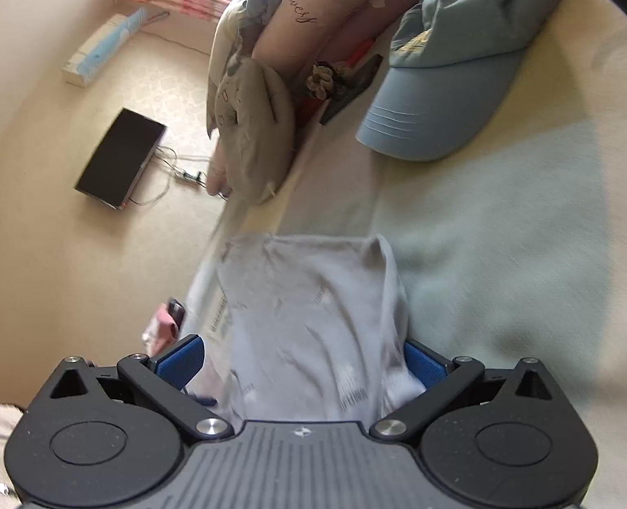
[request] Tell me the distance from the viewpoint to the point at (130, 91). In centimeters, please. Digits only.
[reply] 186.9
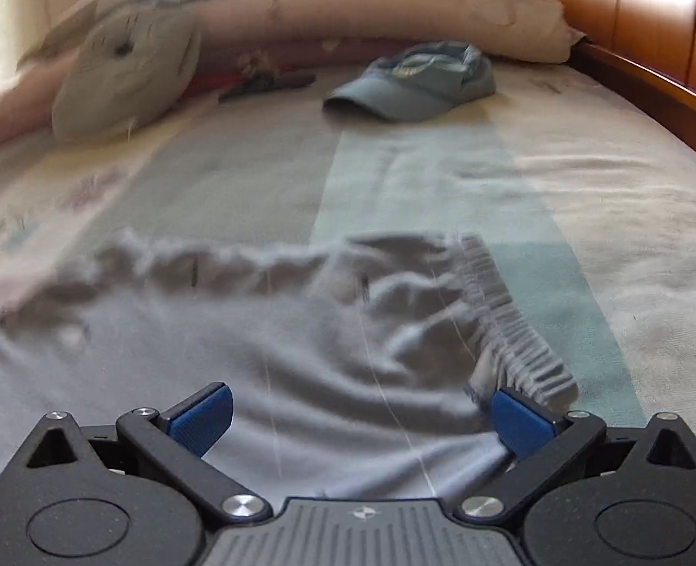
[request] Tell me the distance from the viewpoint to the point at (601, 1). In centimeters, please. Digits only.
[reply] 58.7
